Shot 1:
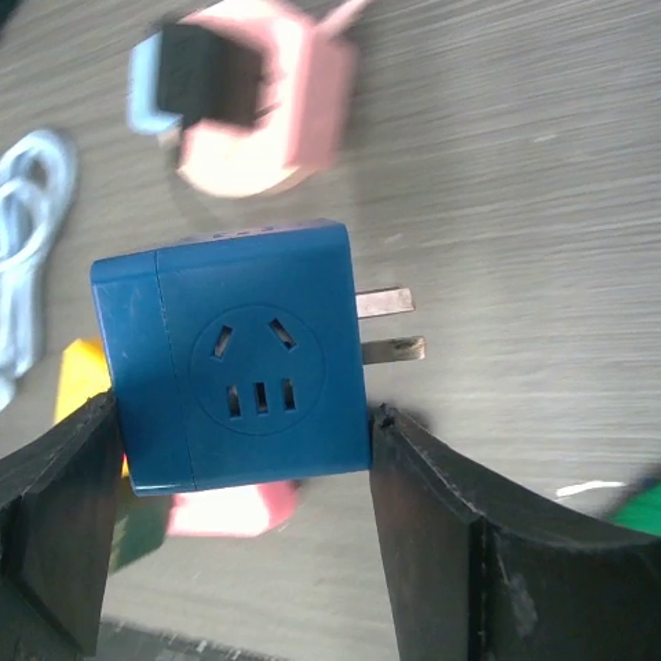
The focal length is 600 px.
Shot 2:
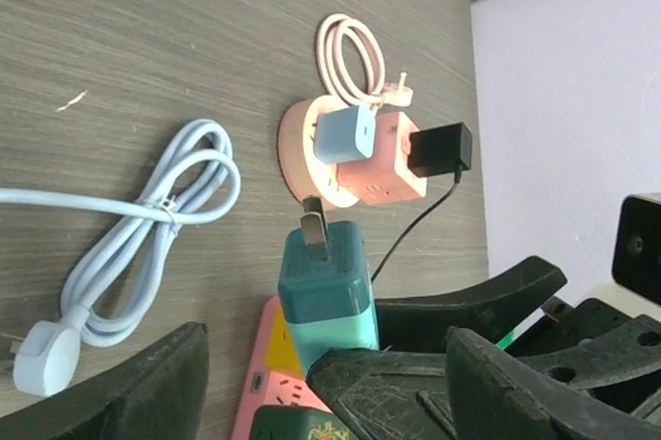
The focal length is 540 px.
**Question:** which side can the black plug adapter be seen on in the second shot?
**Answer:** right

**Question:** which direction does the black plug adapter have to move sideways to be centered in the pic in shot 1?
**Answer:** right

